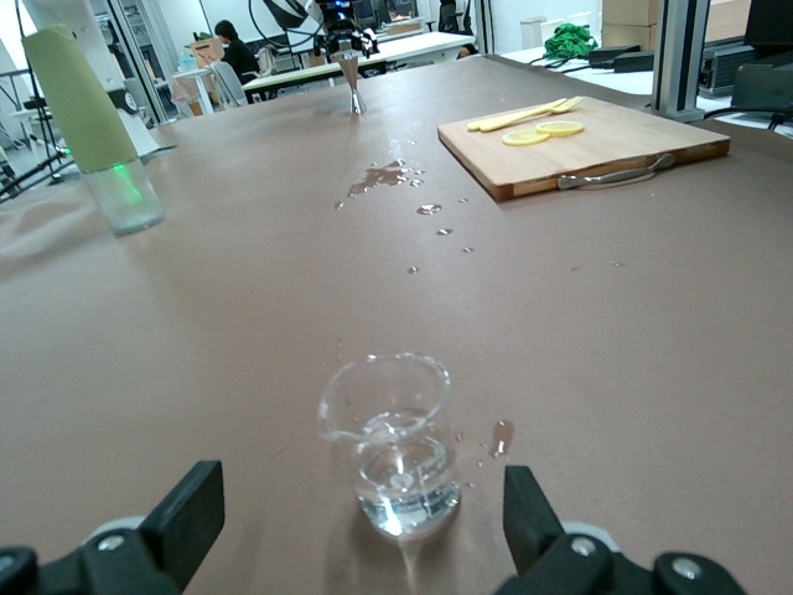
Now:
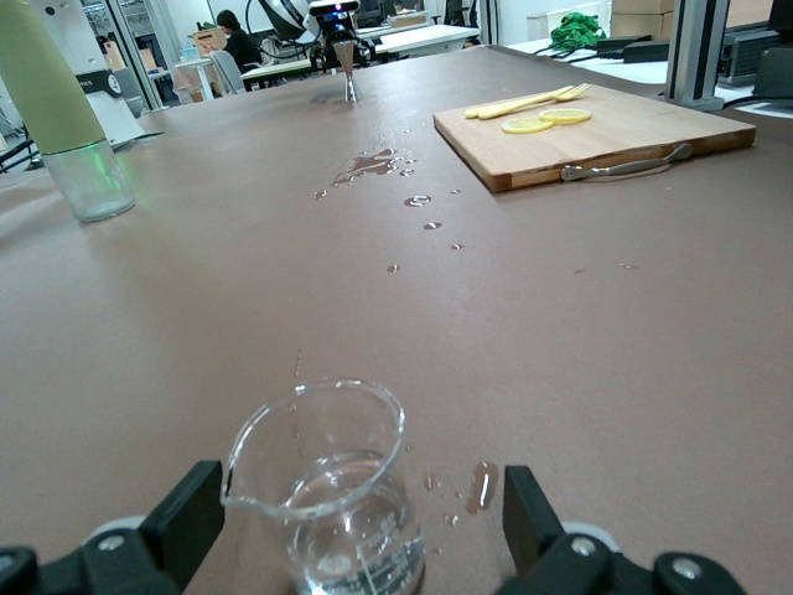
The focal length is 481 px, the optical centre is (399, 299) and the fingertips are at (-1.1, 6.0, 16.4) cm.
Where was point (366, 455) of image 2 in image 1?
[416, 412]
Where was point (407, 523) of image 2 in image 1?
[445, 464]
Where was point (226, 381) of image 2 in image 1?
[278, 366]
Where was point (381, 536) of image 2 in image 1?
[434, 459]
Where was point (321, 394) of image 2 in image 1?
[385, 363]
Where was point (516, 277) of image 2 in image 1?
[521, 275]
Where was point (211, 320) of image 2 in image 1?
[254, 318]
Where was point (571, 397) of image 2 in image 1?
[571, 370]
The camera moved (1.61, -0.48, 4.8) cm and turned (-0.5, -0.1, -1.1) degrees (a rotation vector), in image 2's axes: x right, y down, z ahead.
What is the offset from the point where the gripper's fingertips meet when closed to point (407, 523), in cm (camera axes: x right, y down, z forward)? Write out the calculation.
Same point in image 1: (445, 464)
Lens distortion: small
Corrected for the turn = (445, 464) rotated by (0.5, 0.1, 1.1) degrees = (443, 460)
Disparity in y = 460 - 523 = -63 px
Pixels from centre = 460 - 299 = 161 px
Depth = (focal length · move down - pixels from centre · move ahead) / disparity = (481 · (-0.48) - 161 · 4.8) / (-63) = (-230.88 - 772.8) / (-63) = -1003.68 / (-63) = 15.9 cm
Right of the camera = (x - centre x) · depth / focal length = (407 - 399) · 15.9 / 481 = 0.3 cm
Down from the camera = (y - centre y) · depth / focal length = (523 - 299) · 15.9 / 481 = 7.4 cm
Offset = (right, down, depth) - fingertips = (0.3, 7.4, 15.9) - (-1.1, 6.0, 16.4) = (1.4, 1.4, -0.5) cm
If I closed now, would that point be between the fingertips? maybe
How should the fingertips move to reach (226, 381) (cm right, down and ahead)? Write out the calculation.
Same point in image 1: (278, 366)
Lens distortion: small
Corrected for the turn = (278, 366) rotated by (0.5, 0.1, 1.1) degrees = (278, 359)
Disparity in x = 278 - 226 = 52 px
Pixels from centre = 278 - 399 = -121 px
Depth = (focal length · move right - pixels from centre · move ahead) / disparity = (481 · 1.61 - (-121) · 4.8) / 52 = (774.41 - (-580.8)) / 52 = 1355.21 / 52 = 26.1 cm
Right of the camera = (x - centre x) · depth / focal length = (226 - 399) · 26.1 / 481 = -9.4 cm
Down from the camera = (y - centre y) · depth / focal length = (381 - 299) · 26.1 / 481 = 4.4 cm
Offset = (right, down, depth) - fingertips = (-9.4, 4.4, 26.1) - (-1.1, 6.0, 16.4) = (-8.3, -1.6, 9.7) cm
If I closed now, would that point be between the fingertips? no
